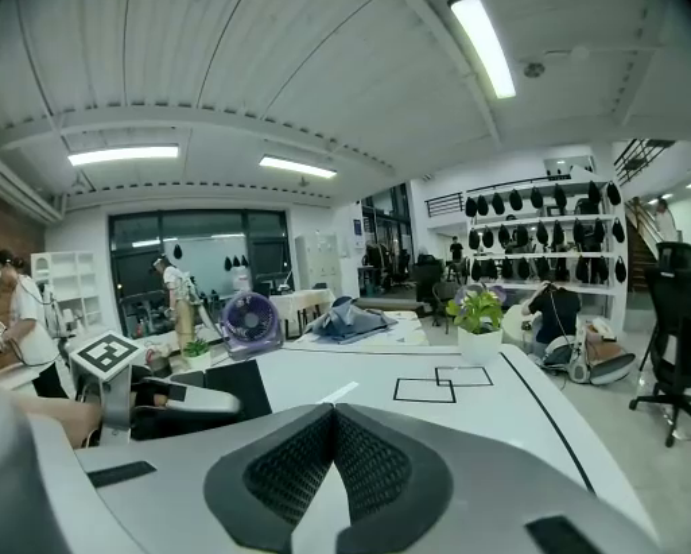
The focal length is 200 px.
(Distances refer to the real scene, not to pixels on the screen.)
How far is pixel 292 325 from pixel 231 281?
1.760 m

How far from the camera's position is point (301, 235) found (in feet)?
15.210

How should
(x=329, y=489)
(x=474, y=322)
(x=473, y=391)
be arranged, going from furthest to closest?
(x=474, y=322)
(x=473, y=391)
(x=329, y=489)

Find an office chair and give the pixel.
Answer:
(679,344)

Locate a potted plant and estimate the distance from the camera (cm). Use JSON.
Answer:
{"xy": [477, 321], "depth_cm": 34.7}

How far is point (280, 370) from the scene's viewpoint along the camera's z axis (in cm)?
43.6

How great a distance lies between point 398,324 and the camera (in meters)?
1.155

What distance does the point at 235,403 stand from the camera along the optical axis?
177mm

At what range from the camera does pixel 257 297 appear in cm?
54.5

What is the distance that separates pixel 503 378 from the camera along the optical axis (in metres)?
0.286

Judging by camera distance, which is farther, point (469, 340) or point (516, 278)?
point (516, 278)

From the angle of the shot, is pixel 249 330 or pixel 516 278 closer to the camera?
pixel 249 330

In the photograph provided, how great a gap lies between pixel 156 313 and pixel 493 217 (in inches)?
218.01

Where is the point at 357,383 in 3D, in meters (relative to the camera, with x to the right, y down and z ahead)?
(0.024, 0.199, 0.352)

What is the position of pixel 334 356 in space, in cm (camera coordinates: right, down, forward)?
(-2.7, 20.0, 48.9)

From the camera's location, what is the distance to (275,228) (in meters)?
4.557

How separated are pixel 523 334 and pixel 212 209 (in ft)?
17.668

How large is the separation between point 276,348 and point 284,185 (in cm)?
424.6

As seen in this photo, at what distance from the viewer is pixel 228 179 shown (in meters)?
3.314
